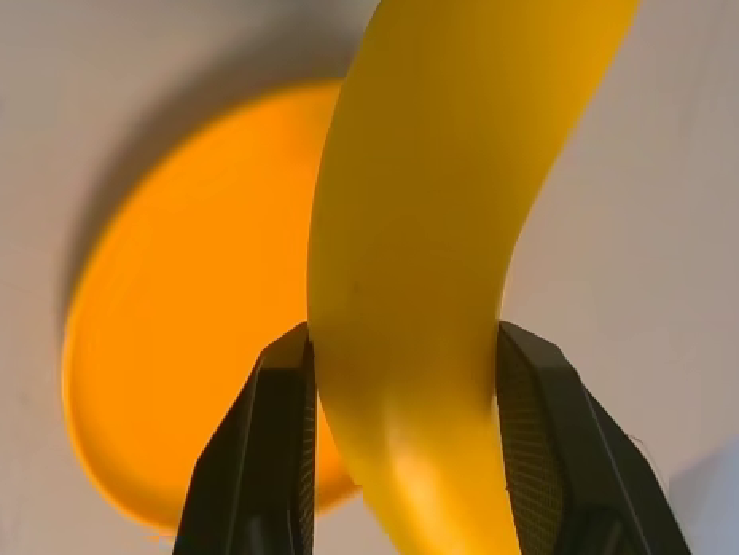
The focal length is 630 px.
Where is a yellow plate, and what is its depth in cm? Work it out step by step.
Location: (196, 308)
Edge pixels: (86, 469), (323, 83)
Span in the image = sqrt((323 - 86)^2 + (469 - 83)^2) = 453 px
Real span: about 15.8 cm
Depth = focal length * real span / span in the image = 630 * 15.8 / 453 = 22.0 cm
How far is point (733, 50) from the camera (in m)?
0.342
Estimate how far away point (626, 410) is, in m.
0.456
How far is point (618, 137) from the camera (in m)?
0.324
